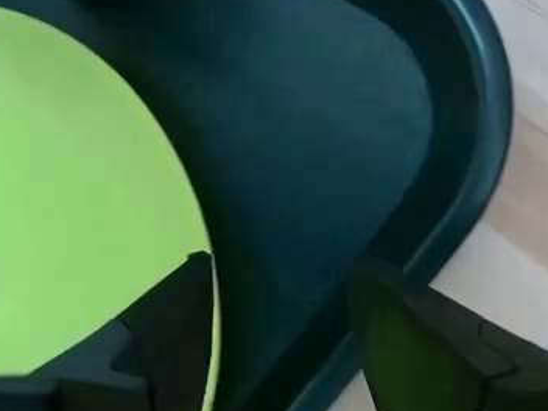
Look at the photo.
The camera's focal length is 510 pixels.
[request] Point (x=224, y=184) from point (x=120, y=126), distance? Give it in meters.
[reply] 0.046 m
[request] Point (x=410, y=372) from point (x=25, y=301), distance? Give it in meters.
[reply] 0.189 m
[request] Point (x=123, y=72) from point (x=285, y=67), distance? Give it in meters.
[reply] 0.069 m
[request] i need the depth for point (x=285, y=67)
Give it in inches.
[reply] 7.6 in
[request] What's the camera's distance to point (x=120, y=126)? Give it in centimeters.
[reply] 18.8 cm
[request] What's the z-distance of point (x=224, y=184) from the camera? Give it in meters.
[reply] 0.199 m
